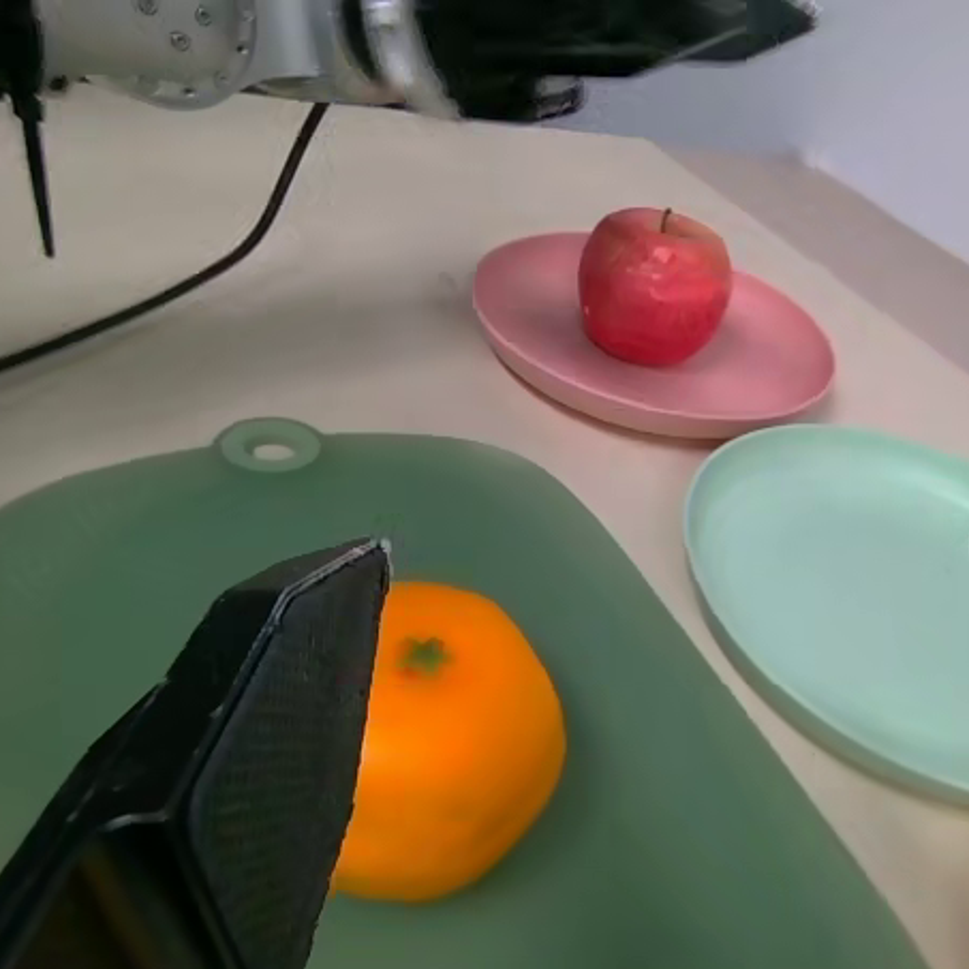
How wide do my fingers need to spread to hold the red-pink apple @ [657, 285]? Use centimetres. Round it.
The real width of the red-pink apple @ [657, 285] is roughly 8cm.
